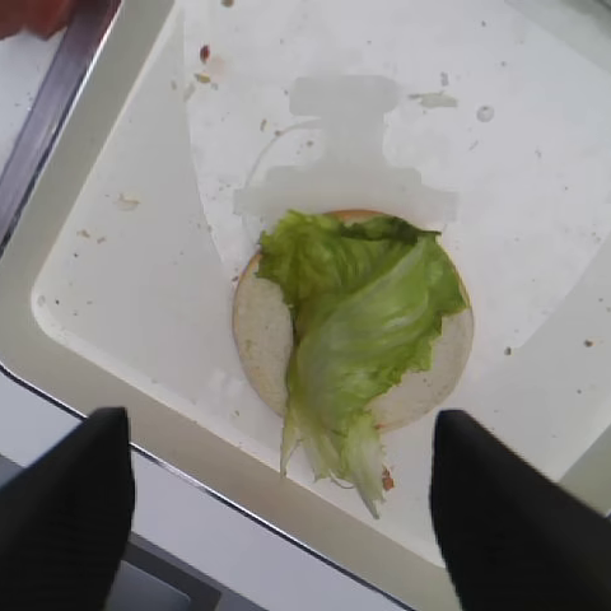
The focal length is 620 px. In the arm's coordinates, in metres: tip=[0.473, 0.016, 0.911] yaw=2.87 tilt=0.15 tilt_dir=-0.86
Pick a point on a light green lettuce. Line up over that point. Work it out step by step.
Light green lettuce: pixel (363, 318)
Spot straight below the gripper: (319, 291)
Gap right in the image ≈ 0.016 m
Gap up in the image ≈ -0.006 m
Image right, in the arm's axes = (cos(yaw), sin(yaw)) = (cos(2.87), sin(2.87)) = (-0.963, 0.268)
Image up, in the arm's axes = (-sin(yaw), cos(yaw)) = (-0.268, -0.963)
Move = gap right × image right + gap up × image up = 0.016 × (-0.963, 0.268) + (-0.006) × (-0.268, -0.963) = (-0.014, 0.010) m
Goal = tip + move = (0.473, 0.016) + (-0.014, 0.010) = (0.459, 0.026) m
Length of the move = √((-0.014)² + 0.010²) = 0.017 m
Lined up before the move (within 0.02 m)? 0.017 < 0.02, so yes
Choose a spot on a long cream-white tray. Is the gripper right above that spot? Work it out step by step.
Long cream-white tray: pixel (115, 267)
Spot straight below the gripper: (319, 291)
Gap right in the image ≈ -0.087 m
Gap up in the image ≈ -0.002 m
Image right, in the arm's axes = (cos(yaw), sin(yaw)) = (cos(2.87), sin(2.87)) = (-0.963, 0.268)
Image up, in the arm's axes = (-sin(yaw), cos(yaw)) = (-0.268, -0.963)
Move = gap right × image right + gap up × image up = -0.087 × (-0.963, 0.268) + (-0.002) × (-0.268, -0.963) = (0.084, -0.021) m
Goal = tip + move = (0.473, 0.016) + (0.084, -0.021) = (0.557, -0.005) m
Length of the move = √(0.084² + (-0.021)²) = 0.087 m
Lined up (within 0.02 m)? 0.087 ≥ 0.02, so no
